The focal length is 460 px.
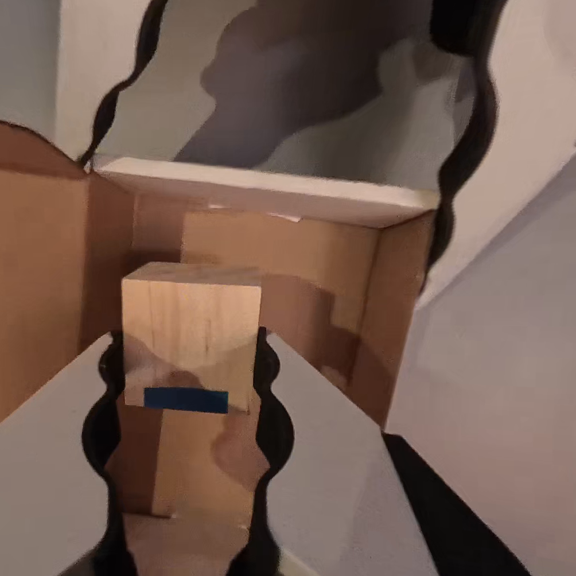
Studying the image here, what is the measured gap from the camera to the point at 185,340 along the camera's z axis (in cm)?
12.7

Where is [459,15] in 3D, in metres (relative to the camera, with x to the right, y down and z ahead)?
(0.038, -0.062, 0.139)

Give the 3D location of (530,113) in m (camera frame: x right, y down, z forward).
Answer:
(0.050, -0.035, 0.126)

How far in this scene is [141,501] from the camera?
20.0 cm

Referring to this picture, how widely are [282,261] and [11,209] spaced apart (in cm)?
10.5

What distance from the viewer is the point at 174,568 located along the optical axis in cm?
16.7

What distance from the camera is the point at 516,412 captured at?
0.209 metres

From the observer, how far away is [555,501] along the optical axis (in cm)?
21.1

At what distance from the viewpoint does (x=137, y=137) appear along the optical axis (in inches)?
7.71

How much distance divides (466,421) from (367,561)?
156 millimetres

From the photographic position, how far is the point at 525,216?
205mm

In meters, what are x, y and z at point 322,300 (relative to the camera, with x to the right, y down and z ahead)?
(0.012, 0.008, 0.201)

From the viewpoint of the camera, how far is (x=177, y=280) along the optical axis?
128 mm

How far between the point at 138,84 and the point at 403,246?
0.395 feet

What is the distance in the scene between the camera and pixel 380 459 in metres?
0.089
